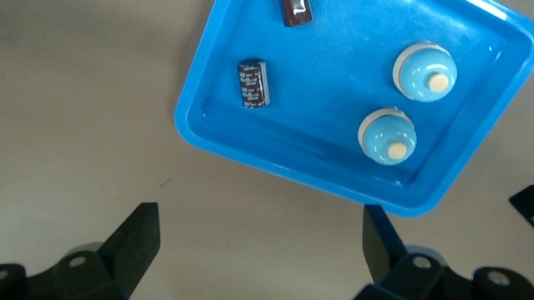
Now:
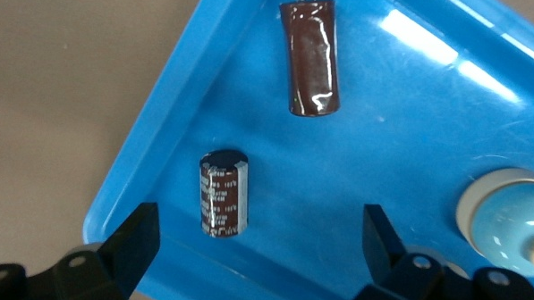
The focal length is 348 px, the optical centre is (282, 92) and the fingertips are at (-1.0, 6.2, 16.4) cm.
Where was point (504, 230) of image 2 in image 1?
[415, 76]
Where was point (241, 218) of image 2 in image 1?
[266, 96]
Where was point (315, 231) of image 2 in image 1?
[311, 101]
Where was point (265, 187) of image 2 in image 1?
[277, 78]
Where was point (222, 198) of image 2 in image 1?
[254, 83]
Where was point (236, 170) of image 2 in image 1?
[259, 65]
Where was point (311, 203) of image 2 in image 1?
[306, 83]
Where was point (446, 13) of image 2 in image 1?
out of view
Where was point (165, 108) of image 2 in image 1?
[212, 39]
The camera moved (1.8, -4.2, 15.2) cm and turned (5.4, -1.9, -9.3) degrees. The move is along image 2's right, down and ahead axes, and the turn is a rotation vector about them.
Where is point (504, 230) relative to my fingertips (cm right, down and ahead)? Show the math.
Match in image 1: (415, 76)
Lens distortion: small
Without the rotation = (415, 76) rotated by (-5.4, 1.9, 9.3) degrees = (427, 132)
Disparity in y = 132 - 230 = -98 px
Pixels from centre = 132 - 92 = 40 px
Depth = (focal length * move down - pixels from centre * move ahead) / disparity = (348 * (-4.2) - 40 * 15.2) / (-98) = (-1461.6 - 608) / (-98) = -2069.6 / (-98) = 21.1 cm
Right of the camera ≈ 13.6 cm
Down from the camera ≈ 8.5 cm
From the fingertips = (right, down, depth) - fingertips = (13.6, 8.5, 21.1) - (-1.0, 6.2, 16.4) = (14.6, 2.3, 4.7) cm
Would the fingertips close on that exact spot? no
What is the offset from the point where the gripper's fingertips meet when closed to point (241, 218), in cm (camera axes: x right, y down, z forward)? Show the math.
Match in image 1: (266, 96)
Lens distortion: small
Without the rotation = (266, 96) rotated by (-5.4, 1.9, 9.3) degrees = (274, 127)
Disparity in y = 127 - 218 = -91 px
Pixels from centre = 127 - 92 = 35 px
Depth = (focal length * move down - pixels from centre * move ahead) / disparity = (348 * (-4.2) - 35 * 15.2) / (-91) = (-1461.6 - 532) / (-91) = -1993.6 / (-91) = 21.9 cm
Right of the camera = (x - centre x) * depth / focal length = (241 - 282) * 21.9 / 348 = -2.6 cm
Down from the camera = (y - centre y) * depth / focal length = (218 - 92) * 21.9 / 348 = 7.9 cm
From the fingertips = (right, down, depth) - fingertips = (-2.6, 7.9, 21.9) - (-1.0, 6.2, 16.4) = (-1.6, 1.7, 5.5) cm
Would the fingertips close on that exact spot? no
